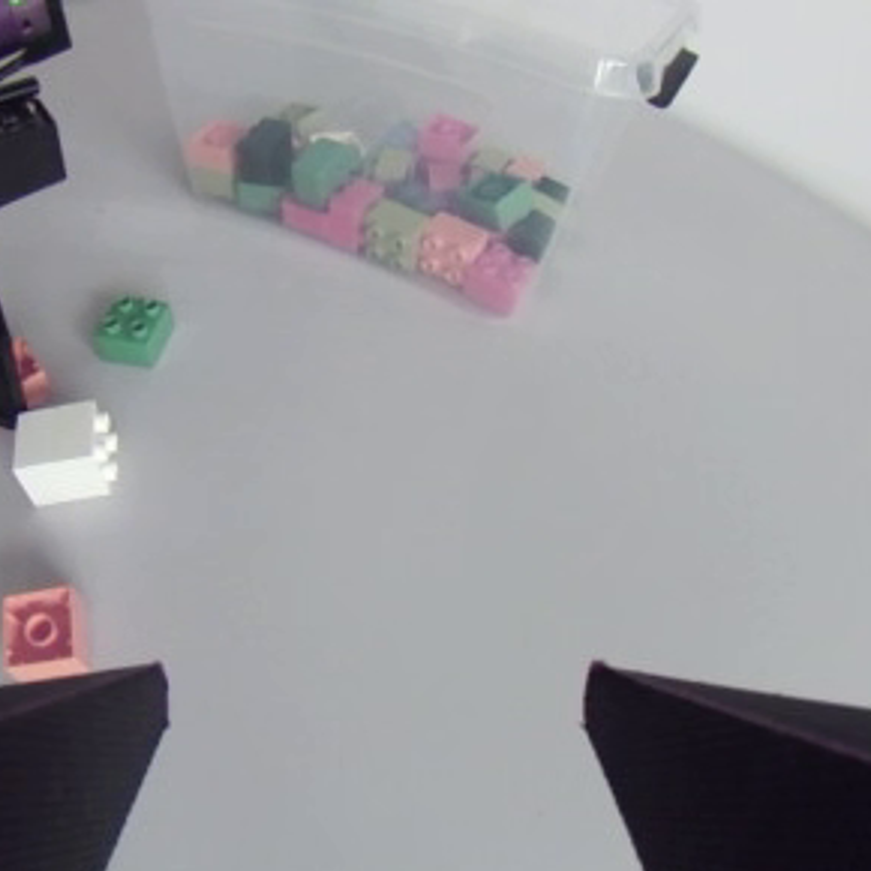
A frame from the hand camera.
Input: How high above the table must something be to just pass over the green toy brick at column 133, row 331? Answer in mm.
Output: about 23 mm
